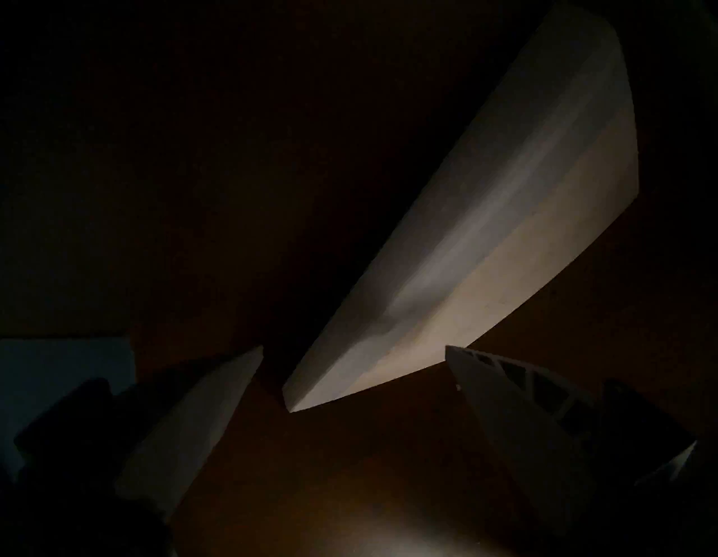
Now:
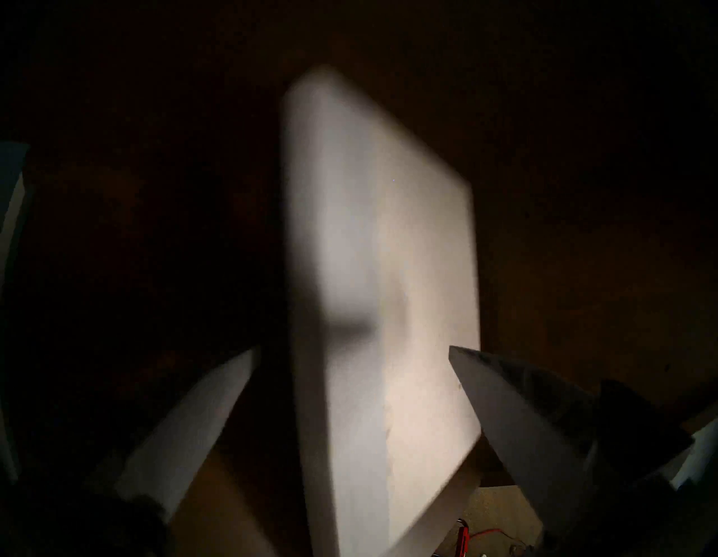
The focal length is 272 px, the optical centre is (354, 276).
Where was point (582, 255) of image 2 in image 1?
[618, 339]
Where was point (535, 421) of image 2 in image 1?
on the gripper
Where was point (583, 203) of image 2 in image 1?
[617, 276]
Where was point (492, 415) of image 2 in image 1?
on the gripper
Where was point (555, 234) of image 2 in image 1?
[587, 315]
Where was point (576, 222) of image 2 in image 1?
[610, 300]
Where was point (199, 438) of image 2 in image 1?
on the gripper
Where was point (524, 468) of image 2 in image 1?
on the gripper
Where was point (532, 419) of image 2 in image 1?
on the gripper
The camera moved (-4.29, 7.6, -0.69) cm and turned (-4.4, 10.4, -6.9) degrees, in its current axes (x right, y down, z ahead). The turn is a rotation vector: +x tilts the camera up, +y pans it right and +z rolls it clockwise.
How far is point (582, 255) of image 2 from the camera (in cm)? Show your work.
In image 1: (618, 339)
Lens distortion: too large to triangulate
Depth ≈ 22.3 cm
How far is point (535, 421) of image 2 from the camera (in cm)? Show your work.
In image 1: it moves with the camera, so can't triangulate
Depth ≈ 5.9 cm
